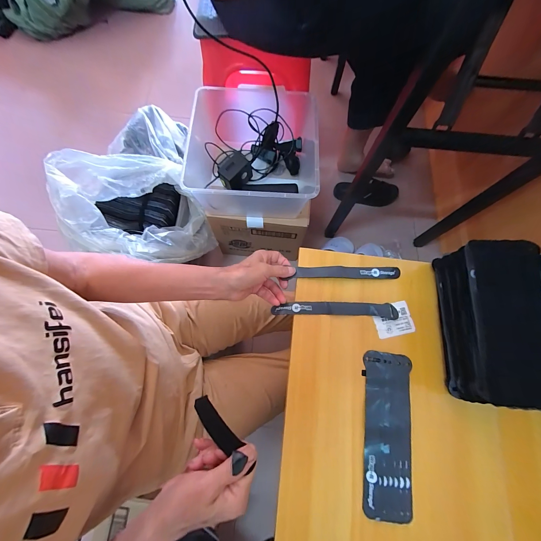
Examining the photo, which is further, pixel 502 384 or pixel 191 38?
pixel 191 38

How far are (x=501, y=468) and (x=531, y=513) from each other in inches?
2.20

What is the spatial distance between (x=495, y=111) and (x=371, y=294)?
3.673 ft

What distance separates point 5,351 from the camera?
177 mm

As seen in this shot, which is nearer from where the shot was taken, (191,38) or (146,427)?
(146,427)

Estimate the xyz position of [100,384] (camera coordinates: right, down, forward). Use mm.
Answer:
(-176, 118, 256)

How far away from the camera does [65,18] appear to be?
1.215m

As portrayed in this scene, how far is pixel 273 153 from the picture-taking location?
67.4cm

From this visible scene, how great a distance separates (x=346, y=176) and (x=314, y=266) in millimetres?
812

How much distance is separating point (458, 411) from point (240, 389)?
357 millimetres

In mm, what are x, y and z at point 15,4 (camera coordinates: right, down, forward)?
(-1215, -1268, 1178)

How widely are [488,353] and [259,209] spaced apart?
0.512 metres

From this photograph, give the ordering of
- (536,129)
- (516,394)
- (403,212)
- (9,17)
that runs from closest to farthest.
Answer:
1. (516,394)
2. (536,129)
3. (403,212)
4. (9,17)

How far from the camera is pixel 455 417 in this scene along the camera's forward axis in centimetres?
36.5

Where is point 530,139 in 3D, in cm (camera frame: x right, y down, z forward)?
(50.3, -25.5, 47.9)

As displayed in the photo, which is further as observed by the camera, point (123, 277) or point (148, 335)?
point (148, 335)

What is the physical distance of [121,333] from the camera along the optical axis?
1.028ft

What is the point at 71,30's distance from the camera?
4.151 feet

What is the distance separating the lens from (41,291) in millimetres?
231

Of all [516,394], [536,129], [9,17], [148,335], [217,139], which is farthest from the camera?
[9,17]

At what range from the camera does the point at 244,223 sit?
0.684 metres

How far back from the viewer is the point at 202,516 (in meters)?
0.229
